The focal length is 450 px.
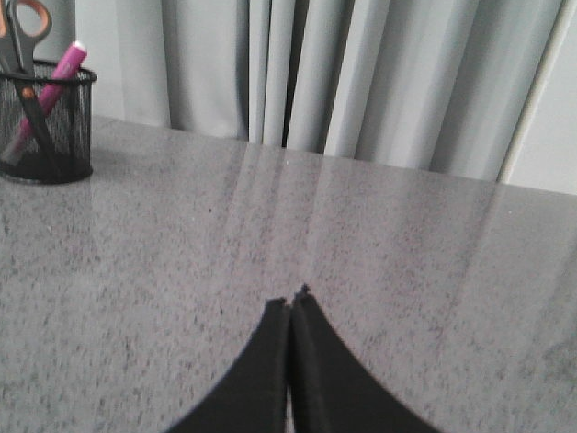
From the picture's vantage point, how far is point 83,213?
0.37 meters

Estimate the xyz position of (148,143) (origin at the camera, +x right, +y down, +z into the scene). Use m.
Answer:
(-0.176, -0.091, 0.568)

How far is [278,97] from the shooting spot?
0.63 metres

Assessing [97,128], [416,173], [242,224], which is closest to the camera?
[242,224]

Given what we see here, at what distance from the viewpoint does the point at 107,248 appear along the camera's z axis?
0.32 metres

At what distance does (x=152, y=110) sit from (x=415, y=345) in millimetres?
517

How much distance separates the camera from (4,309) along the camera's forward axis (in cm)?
25.3

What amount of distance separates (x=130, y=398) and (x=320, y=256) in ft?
0.63

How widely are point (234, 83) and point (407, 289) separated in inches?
17.21

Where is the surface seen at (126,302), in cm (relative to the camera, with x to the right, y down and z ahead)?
(-9.7, 5.2, 27.3)

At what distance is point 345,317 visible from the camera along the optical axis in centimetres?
29.8

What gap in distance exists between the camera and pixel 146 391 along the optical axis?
0.22 m

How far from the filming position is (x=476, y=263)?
0.40 meters

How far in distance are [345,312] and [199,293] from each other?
0.10m

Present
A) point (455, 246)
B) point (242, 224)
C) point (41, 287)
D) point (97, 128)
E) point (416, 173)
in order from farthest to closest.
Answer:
1. point (416, 173)
2. point (97, 128)
3. point (455, 246)
4. point (242, 224)
5. point (41, 287)

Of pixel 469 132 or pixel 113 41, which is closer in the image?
pixel 113 41

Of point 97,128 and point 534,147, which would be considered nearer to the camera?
point 97,128

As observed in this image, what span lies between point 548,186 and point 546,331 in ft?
1.40

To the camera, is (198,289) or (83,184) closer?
(198,289)

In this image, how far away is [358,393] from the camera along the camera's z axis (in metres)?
0.07

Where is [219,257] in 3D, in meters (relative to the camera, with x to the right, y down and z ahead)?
(-0.052, 0.031, 0.340)

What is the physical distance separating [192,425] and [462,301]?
0.31 metres

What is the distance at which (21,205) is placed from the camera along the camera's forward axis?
365 mm
